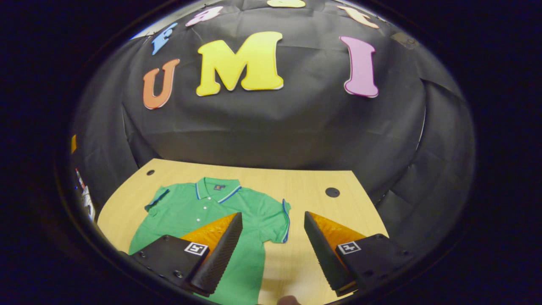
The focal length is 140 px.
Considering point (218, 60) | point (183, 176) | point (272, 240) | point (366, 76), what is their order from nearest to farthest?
point (272, 240)
point (366, 76)
point (218, 60)
point (183, 176)

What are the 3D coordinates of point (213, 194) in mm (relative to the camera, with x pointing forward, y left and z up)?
(414, 197, -150)

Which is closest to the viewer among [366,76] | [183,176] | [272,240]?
[272,240]

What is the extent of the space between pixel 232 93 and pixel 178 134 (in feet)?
1.144

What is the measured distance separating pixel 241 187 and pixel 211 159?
238mm

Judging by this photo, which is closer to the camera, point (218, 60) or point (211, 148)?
point (218, 60)

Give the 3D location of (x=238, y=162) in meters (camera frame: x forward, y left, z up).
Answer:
(0.582, 0.145, -0.036)

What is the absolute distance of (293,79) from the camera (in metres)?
0.383

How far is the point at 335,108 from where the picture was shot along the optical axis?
408 mm

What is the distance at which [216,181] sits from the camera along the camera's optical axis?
487 mm

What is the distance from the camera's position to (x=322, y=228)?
0.323 feet

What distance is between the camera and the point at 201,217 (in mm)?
321

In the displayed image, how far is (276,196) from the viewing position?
425mm

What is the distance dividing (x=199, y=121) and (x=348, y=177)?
67.9 cm

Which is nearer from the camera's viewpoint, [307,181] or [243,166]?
[307,181]

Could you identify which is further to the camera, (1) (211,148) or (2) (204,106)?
(1) (211,148)

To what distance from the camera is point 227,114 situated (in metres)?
0.471

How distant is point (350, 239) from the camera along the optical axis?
0.071m

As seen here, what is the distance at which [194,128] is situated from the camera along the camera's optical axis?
0.510 meters

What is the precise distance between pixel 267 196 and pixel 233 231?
321 millimetres

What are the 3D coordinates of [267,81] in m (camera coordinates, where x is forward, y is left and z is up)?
(0.398, 0.013, 0.286)

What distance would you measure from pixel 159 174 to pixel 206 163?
0.274 meters

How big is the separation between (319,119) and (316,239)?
436 millimetres
